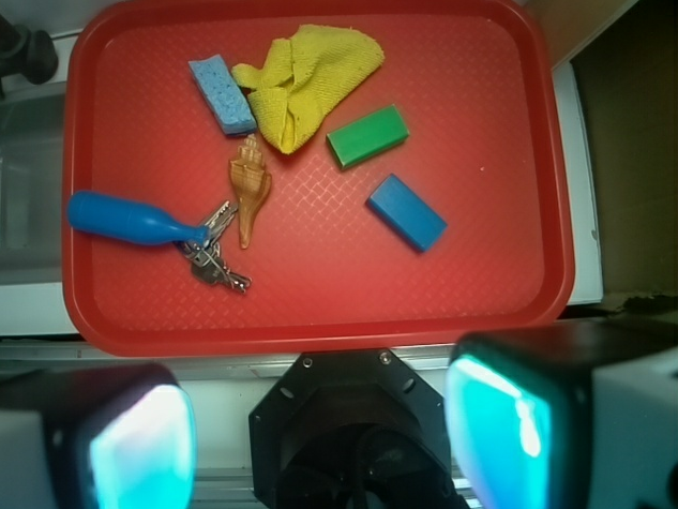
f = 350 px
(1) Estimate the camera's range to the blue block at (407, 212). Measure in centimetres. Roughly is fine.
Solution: The blue block at (407, 212) sits about 28 cm away.
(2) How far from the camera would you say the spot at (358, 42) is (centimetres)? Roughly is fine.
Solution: Depth: 28 cm.
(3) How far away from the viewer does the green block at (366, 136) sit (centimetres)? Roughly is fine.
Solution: Roughly 28 cm from the viewpoint.
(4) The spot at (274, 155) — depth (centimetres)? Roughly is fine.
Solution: It's about 29 cm away.
